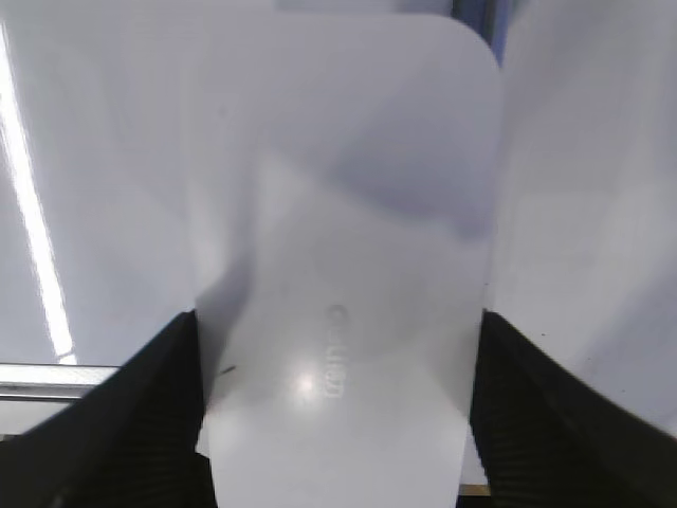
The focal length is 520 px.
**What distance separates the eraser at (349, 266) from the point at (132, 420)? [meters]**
0.047 m

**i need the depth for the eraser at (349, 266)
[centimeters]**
10.4 cm

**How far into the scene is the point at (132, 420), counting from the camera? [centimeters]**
7.8 cm

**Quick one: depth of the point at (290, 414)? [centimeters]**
11.7 cm

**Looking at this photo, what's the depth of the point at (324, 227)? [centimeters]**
10.2 cm

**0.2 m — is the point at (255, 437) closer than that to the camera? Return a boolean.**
true

